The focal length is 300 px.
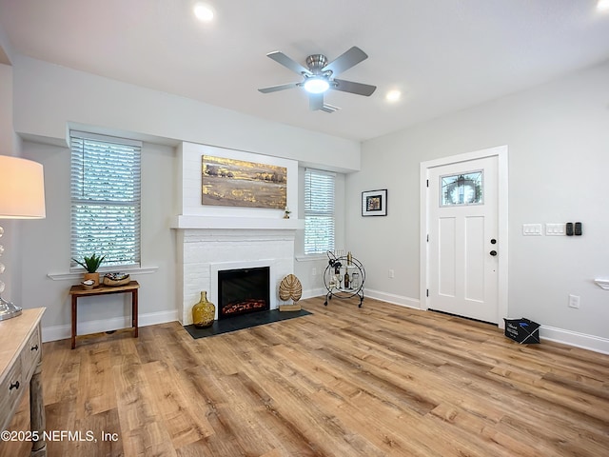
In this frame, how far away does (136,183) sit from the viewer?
12.0 ft

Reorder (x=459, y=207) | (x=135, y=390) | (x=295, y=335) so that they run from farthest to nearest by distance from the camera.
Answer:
(x=459, y=207) > (x=295, y=335) > (x=135, y=390)

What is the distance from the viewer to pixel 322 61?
269cm

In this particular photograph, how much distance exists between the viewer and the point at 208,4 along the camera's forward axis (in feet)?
6.84

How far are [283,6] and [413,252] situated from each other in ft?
11.9

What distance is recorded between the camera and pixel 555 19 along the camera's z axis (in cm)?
221

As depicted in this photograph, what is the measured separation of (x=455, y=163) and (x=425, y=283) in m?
1.76

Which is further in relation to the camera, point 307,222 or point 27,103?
point 307,222

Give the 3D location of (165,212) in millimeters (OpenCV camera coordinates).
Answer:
(-1808, -204, 3834)

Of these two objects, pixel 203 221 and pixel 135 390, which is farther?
pixel 203 221

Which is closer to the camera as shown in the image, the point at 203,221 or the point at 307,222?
the point at 203,221

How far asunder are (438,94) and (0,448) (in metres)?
4.64

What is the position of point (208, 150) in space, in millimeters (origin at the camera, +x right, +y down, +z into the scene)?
(-1243, -1008, 3844)

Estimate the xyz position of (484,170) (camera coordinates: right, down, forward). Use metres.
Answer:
(2.29, -0.73, 3.76)

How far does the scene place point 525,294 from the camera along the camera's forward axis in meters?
3.39

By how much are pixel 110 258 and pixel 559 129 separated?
5.21 meters

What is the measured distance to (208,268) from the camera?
3906mm

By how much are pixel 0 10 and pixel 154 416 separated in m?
3.07

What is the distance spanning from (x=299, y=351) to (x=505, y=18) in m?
3.27

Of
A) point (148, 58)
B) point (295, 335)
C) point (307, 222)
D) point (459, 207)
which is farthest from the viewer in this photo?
point (307, 222)

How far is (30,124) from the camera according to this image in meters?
2.80

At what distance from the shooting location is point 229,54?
8.77ft

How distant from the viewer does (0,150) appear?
102 inches
